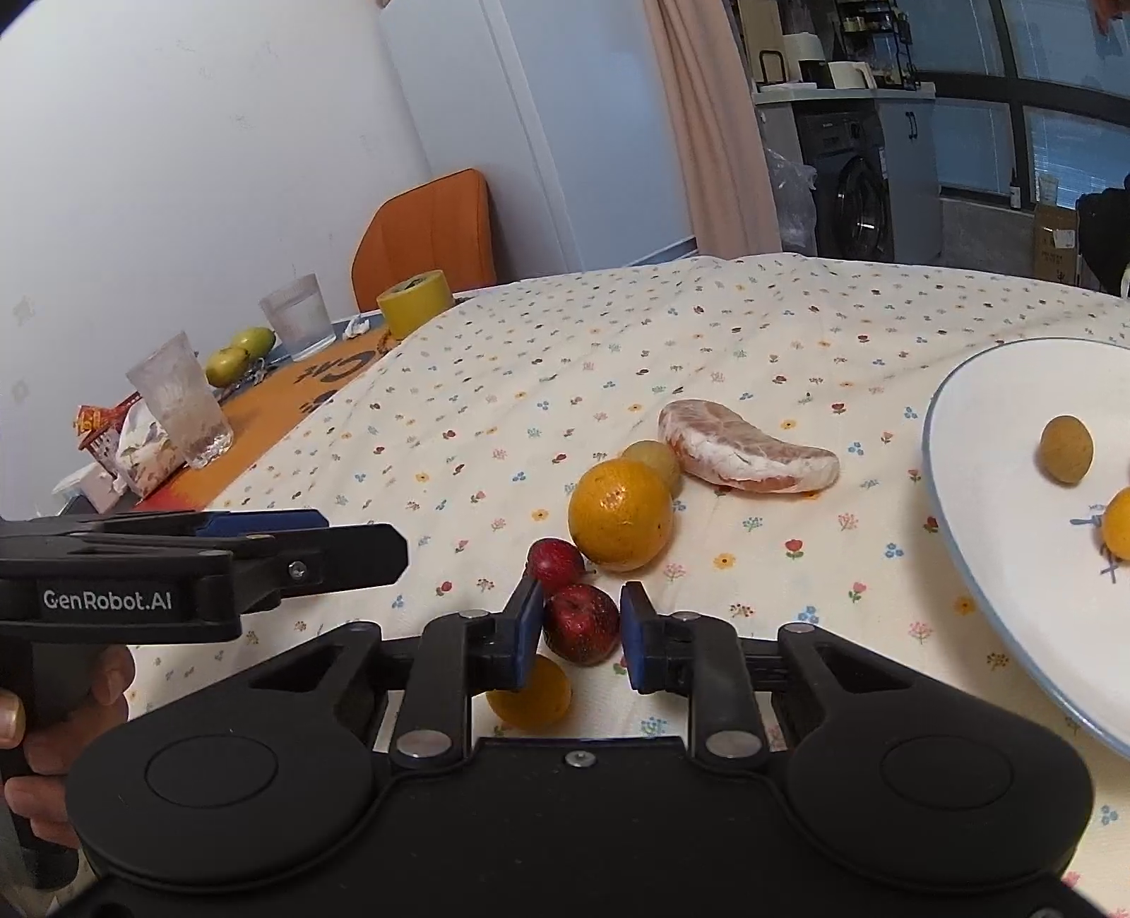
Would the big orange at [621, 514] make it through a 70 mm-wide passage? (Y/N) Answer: Y
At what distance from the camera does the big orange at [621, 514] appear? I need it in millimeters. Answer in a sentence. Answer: That's 176 mm.
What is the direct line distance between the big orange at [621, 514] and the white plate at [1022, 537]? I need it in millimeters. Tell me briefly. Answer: Somewhere around 148 mm.
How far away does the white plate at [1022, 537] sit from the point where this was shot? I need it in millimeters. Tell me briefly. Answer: Approximately 136 mm.
